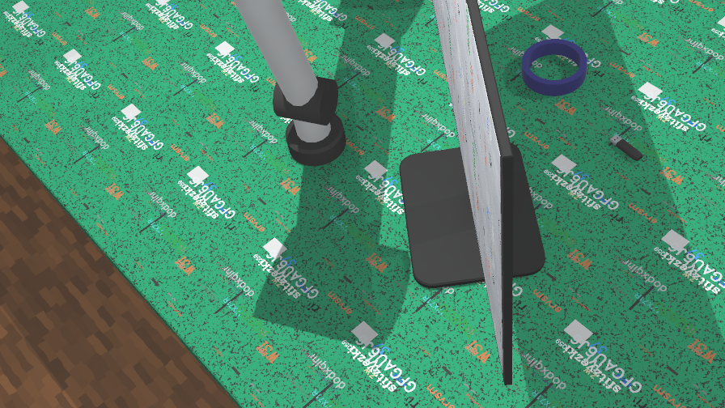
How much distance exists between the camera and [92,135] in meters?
1.42

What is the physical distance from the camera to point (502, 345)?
2.999ft

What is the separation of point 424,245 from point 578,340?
0.23 m

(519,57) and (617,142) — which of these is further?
(519,57)

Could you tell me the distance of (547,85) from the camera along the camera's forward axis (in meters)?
1.33

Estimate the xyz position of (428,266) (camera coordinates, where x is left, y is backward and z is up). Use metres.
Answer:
(-0.085, -1.185, -0.080)

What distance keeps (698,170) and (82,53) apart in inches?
38.61

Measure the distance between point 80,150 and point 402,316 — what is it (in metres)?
0.58

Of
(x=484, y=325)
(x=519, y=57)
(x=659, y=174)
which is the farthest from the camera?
(x=519, y=57)

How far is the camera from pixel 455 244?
1.20 m

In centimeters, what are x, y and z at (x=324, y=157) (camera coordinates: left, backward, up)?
(5.4, -130.5, 6.6)

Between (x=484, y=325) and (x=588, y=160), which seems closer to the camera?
(x=484, y=325)

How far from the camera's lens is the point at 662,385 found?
106.1cm

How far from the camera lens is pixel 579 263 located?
3.844ft

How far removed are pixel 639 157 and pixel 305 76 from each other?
0.46 meters

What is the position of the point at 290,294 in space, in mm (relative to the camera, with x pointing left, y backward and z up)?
(94, -1199, -117)

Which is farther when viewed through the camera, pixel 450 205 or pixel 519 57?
pixel 519 57

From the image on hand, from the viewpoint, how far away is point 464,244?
1.20m

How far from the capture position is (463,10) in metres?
0.83

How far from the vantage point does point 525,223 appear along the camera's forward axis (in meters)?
1.21

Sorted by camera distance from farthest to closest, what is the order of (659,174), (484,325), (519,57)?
(519,57)
(659,174)
(484,325)

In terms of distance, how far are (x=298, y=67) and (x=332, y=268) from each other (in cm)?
26.4

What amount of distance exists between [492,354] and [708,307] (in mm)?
266
